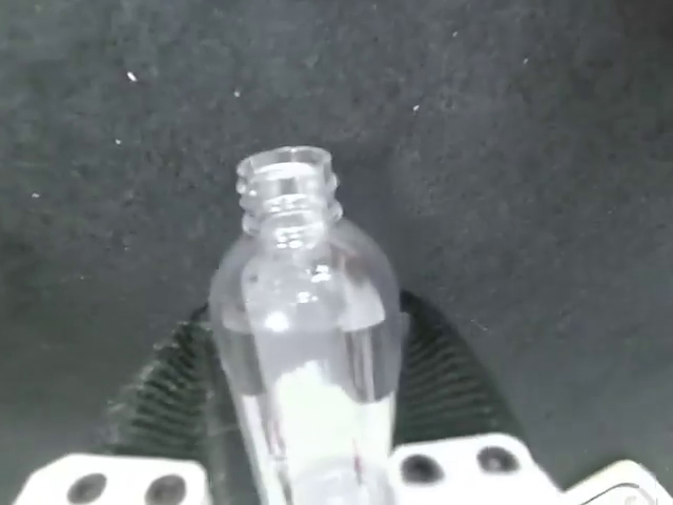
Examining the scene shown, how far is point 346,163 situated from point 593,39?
66mm

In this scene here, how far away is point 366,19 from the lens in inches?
4.25

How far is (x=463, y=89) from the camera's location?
0.12m

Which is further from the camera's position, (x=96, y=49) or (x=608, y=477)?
(x=608, y=477)

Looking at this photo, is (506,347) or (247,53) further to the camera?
(506,347)

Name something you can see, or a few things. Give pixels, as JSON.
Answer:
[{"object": "uncapped bottle", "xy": [298, 253]}]

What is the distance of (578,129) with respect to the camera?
124mm

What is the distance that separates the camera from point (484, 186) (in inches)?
5.02

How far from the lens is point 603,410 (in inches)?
6.63

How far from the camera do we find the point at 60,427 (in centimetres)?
15.1

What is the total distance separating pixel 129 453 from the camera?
0.08 metres

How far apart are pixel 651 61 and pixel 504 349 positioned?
0.09 m

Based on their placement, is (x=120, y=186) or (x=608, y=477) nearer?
(x=120, y=186)

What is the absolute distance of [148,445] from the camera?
3.37 inches

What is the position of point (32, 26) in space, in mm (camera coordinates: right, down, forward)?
(-67, -49, 101)

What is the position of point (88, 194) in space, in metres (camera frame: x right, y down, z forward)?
(-0.063, -0.015, 0.118)

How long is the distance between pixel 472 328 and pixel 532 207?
42mm

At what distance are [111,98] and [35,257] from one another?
48 mm
